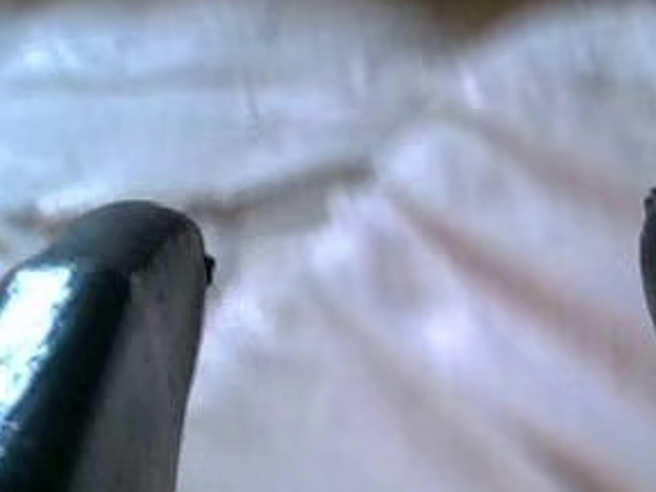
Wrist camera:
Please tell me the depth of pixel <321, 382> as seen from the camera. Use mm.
That's 375 millimetres.
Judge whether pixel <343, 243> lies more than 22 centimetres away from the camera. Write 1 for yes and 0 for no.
1
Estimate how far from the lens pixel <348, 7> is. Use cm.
That's 84.4 centimetres.
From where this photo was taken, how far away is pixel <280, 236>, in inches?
It's about 25.0 inches away.
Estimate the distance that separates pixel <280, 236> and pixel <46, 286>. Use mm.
My estimate is 565 millimetres.
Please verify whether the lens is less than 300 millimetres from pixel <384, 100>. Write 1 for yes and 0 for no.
0
